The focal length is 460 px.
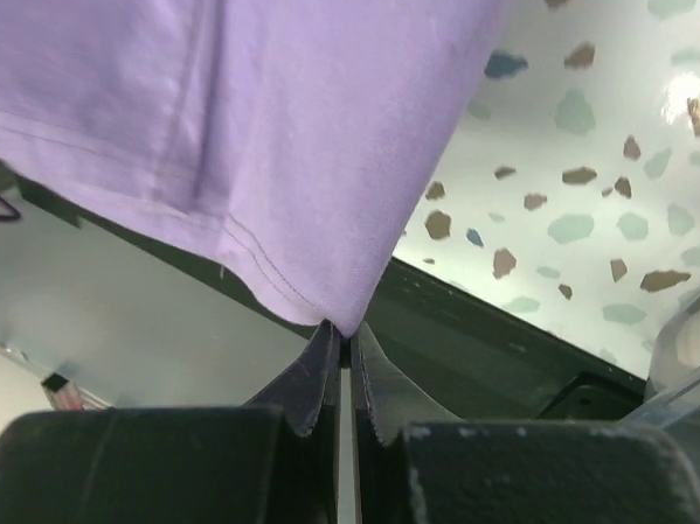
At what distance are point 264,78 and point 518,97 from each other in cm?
11.2

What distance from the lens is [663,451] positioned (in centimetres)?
3.2

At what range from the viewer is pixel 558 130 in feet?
0.652

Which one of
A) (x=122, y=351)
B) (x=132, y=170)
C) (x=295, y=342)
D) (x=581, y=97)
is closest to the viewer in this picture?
(x=581, y=97)

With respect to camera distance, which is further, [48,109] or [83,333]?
[83,333]

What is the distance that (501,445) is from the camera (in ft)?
0.104

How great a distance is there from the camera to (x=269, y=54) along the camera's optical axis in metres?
0.203

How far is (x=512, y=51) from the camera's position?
0.188 metres

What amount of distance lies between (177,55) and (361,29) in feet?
0.285

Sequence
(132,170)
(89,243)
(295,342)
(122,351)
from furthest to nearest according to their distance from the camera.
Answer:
(122,351)
(89,243)
(295,342)
(132,170)

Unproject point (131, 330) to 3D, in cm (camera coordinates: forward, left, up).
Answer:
(48.4, 23.2, -7.3)

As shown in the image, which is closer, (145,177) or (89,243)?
(145,177)

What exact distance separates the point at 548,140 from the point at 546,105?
0.016 m

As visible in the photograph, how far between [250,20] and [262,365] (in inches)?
11.46

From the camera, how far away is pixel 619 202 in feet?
0.675

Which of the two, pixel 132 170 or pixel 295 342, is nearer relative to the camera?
pixel 132 170

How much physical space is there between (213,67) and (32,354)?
0.658 m

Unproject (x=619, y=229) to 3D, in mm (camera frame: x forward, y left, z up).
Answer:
(213, -126, 15)

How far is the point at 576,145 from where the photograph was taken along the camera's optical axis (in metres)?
0.199

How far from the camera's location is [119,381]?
58.8cm

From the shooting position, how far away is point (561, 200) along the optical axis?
21.6cm

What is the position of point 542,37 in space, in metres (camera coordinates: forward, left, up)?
(0.181, -0.076, 0.088)

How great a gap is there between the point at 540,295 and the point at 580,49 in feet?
0.417
